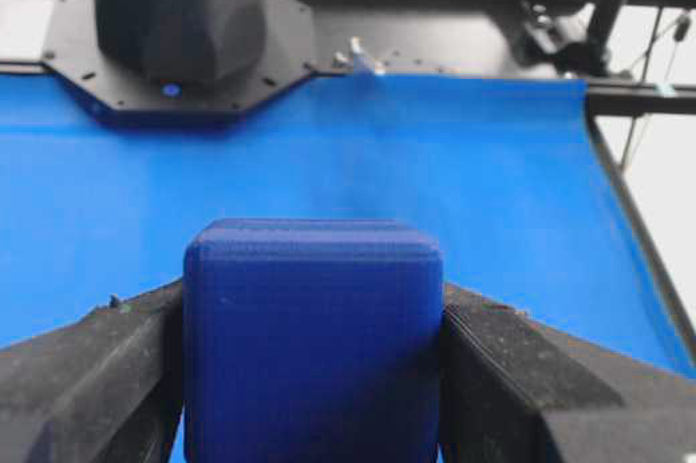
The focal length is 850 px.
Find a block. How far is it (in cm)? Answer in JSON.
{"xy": [311, 352], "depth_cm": 13.7}
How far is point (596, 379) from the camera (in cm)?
10.2
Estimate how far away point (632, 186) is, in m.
0.61
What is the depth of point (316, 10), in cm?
74.5
